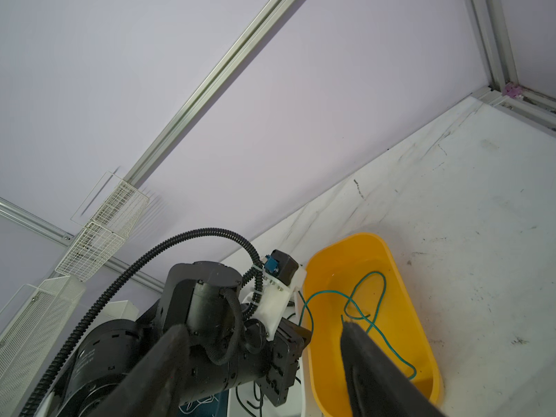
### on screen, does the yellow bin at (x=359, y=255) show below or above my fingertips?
The yellow bin at (x=359, y=255) appears above the fingertips in the photo.

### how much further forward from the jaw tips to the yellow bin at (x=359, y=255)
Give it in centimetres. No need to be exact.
29 cm ahead.

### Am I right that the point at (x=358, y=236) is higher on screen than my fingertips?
Yes.

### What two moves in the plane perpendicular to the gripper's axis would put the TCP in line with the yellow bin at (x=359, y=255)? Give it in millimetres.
It's 189 mm to the right and 196 mm down in the gripper's frame.

